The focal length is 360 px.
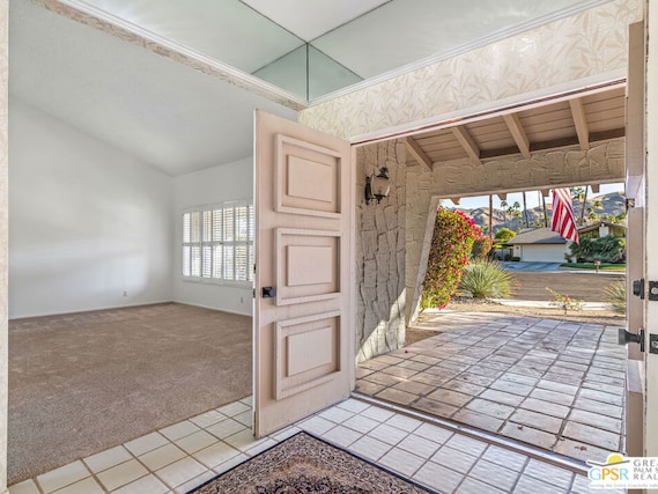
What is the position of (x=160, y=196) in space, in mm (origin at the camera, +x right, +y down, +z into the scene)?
(-3806, -1144, 8064)

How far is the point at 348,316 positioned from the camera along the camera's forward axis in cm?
292

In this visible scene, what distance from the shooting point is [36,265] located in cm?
634

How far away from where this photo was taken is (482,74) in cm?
228

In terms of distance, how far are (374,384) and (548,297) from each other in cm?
740

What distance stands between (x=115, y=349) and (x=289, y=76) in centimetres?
378

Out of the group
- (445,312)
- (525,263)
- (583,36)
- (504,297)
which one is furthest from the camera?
(525,263)

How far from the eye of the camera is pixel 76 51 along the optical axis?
4.50m

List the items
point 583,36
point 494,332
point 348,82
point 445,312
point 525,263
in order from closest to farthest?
point 583,36 → point 348,82 → point 494,332 → point 445,312 → point 525,263

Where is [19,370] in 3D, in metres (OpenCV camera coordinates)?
(-3.13, 1.25, 3.59)

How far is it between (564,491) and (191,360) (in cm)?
346

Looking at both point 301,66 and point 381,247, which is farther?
point 381,247

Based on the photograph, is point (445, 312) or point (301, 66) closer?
point (301, 66)

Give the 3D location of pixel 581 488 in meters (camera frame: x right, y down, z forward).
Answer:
(1.28, 1.23, 1.86)

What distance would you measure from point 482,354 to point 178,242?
671 centimetres

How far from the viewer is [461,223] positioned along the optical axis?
256 inches

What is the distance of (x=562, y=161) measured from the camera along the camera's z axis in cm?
521

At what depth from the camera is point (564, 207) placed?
8137 mm

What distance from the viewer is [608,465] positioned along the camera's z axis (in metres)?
1.34

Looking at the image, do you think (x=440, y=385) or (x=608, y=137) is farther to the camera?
(x=608, y=137)

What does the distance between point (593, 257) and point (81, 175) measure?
16803 millimetres

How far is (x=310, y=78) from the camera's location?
323 centimetres

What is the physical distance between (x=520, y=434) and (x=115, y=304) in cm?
751
